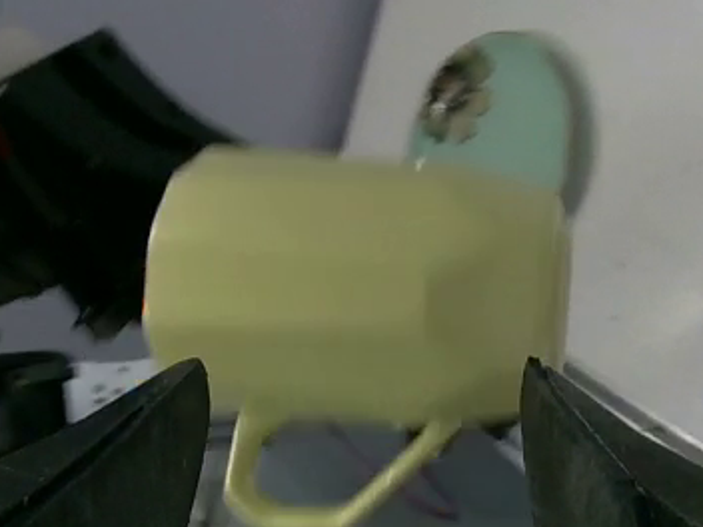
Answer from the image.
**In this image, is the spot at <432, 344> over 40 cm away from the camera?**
no

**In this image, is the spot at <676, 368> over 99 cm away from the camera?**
no

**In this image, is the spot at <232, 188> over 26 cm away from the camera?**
no

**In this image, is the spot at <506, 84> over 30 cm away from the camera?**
yes

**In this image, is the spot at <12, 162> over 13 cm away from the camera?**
yes

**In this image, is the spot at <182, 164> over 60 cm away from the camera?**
no

